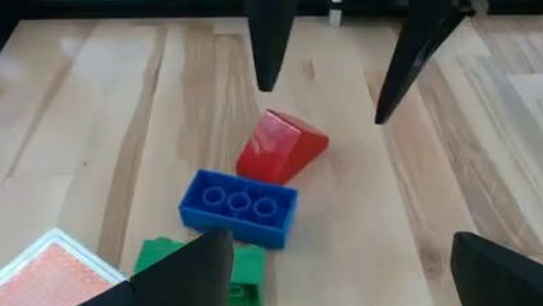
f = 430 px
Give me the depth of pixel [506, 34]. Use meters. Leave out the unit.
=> 0.429
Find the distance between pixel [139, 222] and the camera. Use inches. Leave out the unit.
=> 10.7
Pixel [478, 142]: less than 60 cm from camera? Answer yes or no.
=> yes
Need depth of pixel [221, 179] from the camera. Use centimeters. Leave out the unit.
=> 26.7
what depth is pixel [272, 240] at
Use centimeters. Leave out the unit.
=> 24.8
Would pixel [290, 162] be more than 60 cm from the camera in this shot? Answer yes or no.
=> no
